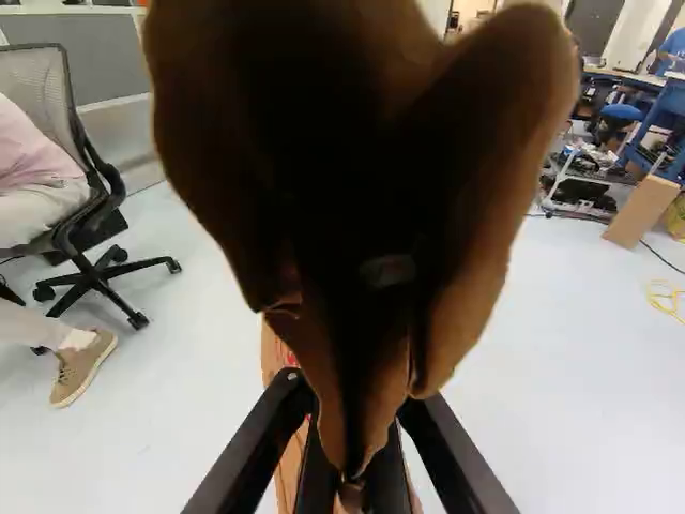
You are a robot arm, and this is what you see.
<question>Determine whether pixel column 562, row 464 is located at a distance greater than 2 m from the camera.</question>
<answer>No</answer>
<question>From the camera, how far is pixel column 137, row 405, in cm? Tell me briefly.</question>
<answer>In this image, the depth of pixel column 137, row 405 is roughly 87.3 cm.</answer>
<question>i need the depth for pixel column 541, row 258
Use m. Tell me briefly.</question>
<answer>From the lens, pixel column 541, row 258 is about 1.542 m away.</answer>
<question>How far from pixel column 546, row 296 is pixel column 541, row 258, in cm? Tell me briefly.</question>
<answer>The distance from pixel column 541, row 258 to pixel column 546, row 296 is 33.4 cm.</answer>
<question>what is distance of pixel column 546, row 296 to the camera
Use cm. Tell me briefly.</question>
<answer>The distance between the lens and pixel column 546, row 296 is 131.3 cm.</answer>
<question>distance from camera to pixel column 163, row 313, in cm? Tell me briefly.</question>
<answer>Relative to the camera, pixel column 163, row 313 sits at a depth of 116.7 cm.</answer>
